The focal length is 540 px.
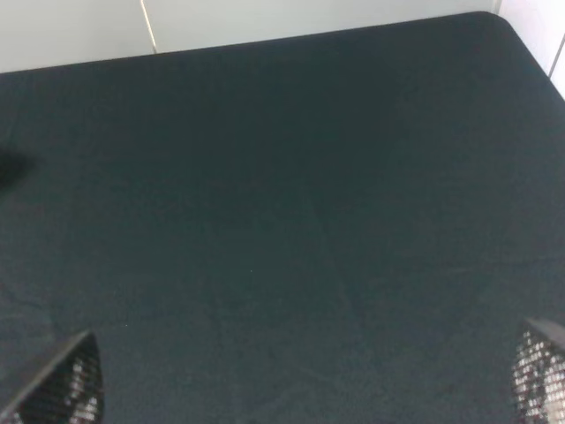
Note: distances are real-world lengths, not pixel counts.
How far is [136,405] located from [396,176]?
0.298 meters

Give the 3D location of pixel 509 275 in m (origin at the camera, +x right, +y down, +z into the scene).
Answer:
(0.179, 0.049, 0.430)

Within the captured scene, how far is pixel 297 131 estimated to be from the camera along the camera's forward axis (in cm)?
55.6

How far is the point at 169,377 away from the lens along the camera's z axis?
0.387 meters

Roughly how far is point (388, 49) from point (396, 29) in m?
0.045

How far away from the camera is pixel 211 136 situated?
1.829 feet

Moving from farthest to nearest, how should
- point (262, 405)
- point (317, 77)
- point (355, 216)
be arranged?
point (317, 77), point (355, 216), point (262, 405)

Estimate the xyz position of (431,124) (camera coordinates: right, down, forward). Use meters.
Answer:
(0.151, -0.091, 0.554)

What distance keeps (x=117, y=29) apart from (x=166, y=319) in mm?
382

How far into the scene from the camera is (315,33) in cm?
67.6

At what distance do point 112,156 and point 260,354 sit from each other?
0.268 m

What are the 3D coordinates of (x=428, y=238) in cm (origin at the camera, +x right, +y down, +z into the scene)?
(12.3, 2.1, 45.8)

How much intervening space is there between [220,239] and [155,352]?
0.364 feet

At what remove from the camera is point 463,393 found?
1.215ft

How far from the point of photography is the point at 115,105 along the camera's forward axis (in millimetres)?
599

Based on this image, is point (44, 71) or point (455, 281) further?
point (44, 71)

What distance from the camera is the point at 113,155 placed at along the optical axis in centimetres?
54.4

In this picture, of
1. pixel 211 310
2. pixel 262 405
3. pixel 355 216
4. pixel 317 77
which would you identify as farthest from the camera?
pixel 317 77

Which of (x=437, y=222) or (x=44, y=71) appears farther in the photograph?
(x=44, y=71)

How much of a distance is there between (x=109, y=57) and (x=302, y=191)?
327 mm

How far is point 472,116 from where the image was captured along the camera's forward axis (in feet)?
1.832

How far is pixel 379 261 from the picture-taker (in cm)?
44.4

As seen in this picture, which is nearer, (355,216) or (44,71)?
(355,216)
